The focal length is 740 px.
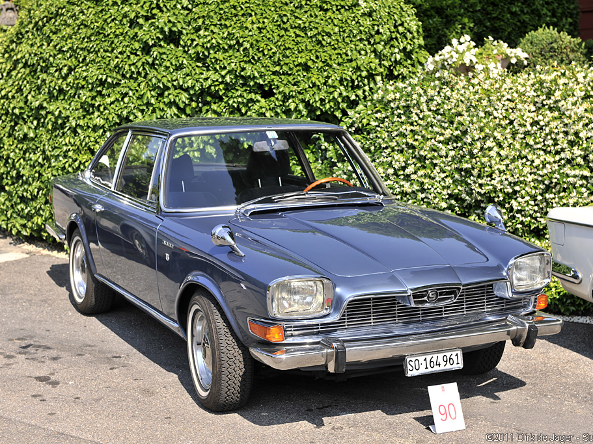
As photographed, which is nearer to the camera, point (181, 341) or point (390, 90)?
point (181, 341)

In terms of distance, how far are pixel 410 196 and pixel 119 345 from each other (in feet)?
10.6

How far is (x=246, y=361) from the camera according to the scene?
4213mm

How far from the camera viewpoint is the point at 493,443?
155 inches

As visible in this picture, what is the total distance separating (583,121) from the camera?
6.61 m

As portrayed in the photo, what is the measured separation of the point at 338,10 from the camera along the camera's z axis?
26.7ft

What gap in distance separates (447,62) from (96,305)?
517 centimetres

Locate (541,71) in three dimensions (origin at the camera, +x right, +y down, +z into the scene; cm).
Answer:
(258, -159, 777)

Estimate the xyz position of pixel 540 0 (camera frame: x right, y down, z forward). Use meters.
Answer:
(4.47, -4.07, 13.52)

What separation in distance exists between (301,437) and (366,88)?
191 inches

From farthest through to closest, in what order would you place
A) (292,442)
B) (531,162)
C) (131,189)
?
(531,162), (131,189), (292,442)

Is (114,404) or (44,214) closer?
(114,404)

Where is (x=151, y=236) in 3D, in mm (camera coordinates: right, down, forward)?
(-963, 95, 4969)

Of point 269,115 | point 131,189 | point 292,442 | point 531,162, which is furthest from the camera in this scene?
point 269,115

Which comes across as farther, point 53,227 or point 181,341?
point 53,227

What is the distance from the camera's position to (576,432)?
407 centimetres

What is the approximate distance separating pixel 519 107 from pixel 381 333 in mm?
3883

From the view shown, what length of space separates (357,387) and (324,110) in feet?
13.0

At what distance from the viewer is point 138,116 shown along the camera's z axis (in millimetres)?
8137

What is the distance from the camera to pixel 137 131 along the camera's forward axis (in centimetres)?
601

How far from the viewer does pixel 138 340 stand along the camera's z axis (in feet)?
19.3

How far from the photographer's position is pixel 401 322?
404 cm

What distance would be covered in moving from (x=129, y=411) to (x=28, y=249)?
5.65 metres
